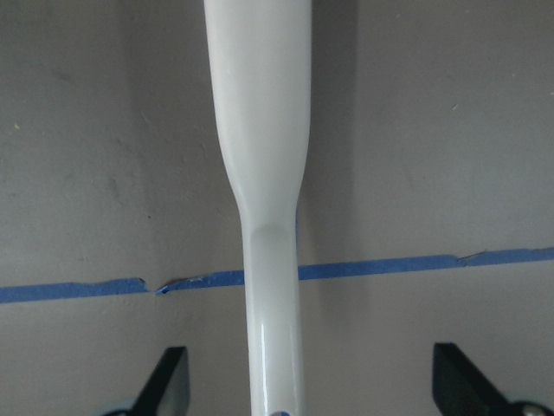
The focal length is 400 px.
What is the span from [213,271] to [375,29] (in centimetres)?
15.6

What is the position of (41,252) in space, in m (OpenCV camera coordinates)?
(-0.128, 0.023, 0.217)

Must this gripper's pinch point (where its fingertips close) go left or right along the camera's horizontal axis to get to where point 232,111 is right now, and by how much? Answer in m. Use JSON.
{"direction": "left", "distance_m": 0.030}

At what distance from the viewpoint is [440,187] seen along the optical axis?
0.771 feet

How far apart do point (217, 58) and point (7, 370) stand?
22.6 centimetres

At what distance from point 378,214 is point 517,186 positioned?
0.286 feet

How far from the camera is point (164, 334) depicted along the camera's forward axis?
24.4 centimetres

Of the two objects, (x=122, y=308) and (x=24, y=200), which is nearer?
(x=24, y=200)

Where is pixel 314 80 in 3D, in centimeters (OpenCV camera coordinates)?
(1.9, -6.6, 20.4)

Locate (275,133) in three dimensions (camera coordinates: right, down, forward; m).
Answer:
(-0.001, -0.029, 0.156)

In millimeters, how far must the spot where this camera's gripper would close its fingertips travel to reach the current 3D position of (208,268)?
93

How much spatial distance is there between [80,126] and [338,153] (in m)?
0.133

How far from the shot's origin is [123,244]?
22.2 cm

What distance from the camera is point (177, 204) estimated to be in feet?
0.715

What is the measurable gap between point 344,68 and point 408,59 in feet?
0.111

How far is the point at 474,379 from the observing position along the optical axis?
0.119 meters

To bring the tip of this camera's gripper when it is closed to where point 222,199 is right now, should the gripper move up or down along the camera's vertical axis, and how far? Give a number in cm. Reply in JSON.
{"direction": "up", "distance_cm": 6.3}

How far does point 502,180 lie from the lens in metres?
0.239

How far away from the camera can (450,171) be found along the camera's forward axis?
23.2 centimetres

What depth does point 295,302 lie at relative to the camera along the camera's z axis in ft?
0.569

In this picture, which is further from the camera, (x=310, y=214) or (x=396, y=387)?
(x=396, y=387)

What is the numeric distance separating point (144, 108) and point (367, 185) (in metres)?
0.125

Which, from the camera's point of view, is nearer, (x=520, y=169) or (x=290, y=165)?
(x=290, y=165)

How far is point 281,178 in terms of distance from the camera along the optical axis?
163 mm

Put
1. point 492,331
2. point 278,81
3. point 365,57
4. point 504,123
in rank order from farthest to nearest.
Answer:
point 492,331 → point 504,123 → point 365,57 → point 278,81

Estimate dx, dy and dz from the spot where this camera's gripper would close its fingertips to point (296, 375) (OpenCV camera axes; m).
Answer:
(-0.004, 0.013, 0.010)

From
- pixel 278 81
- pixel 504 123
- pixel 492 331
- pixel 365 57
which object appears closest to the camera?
pixel 278 81
